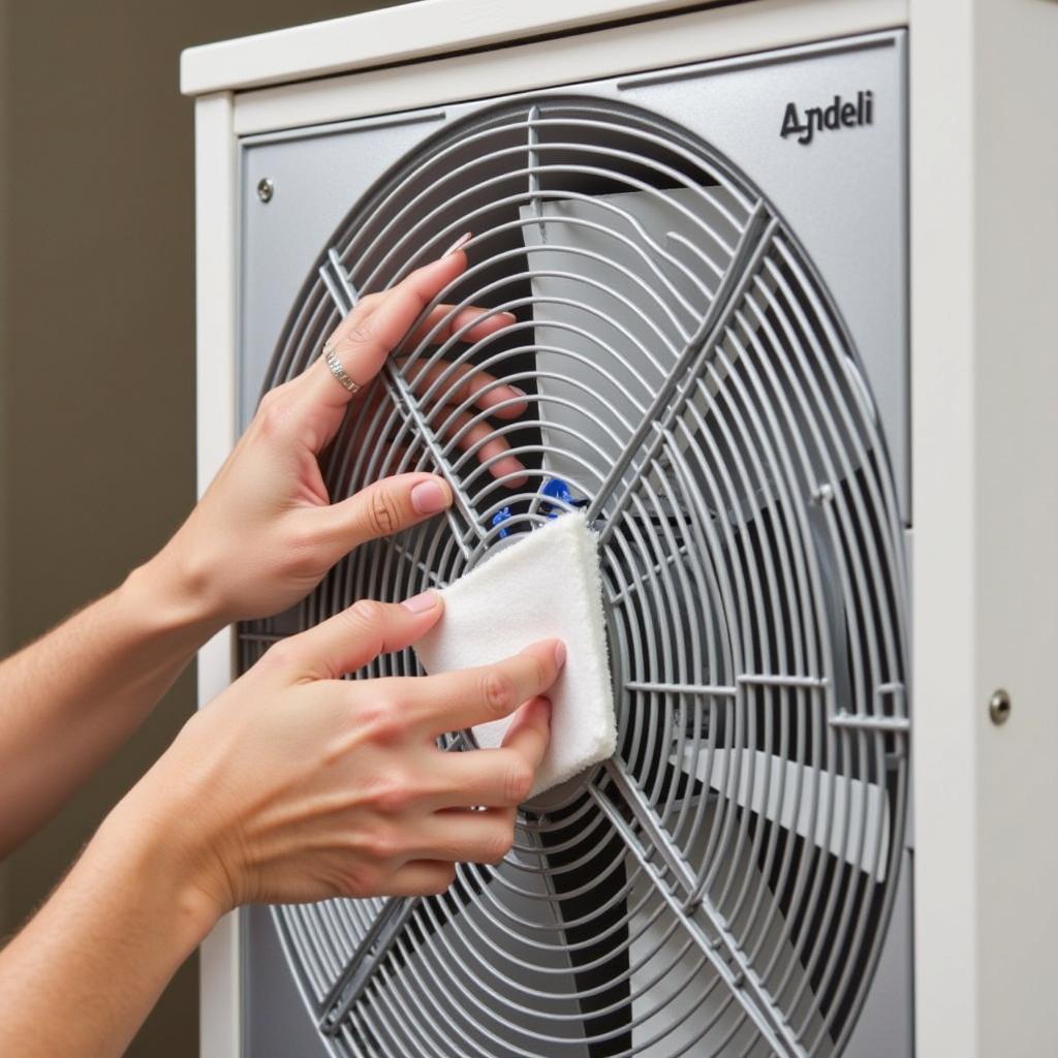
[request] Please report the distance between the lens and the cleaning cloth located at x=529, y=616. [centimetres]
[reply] Close to 86.0 centimetres.
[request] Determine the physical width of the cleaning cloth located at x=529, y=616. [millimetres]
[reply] Approximately 98 millimetres.
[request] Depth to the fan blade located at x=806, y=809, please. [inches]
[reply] 32.2 inches, roughly.
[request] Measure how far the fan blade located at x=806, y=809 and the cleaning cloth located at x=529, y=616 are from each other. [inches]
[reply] Somewhere around 5.5 inches.
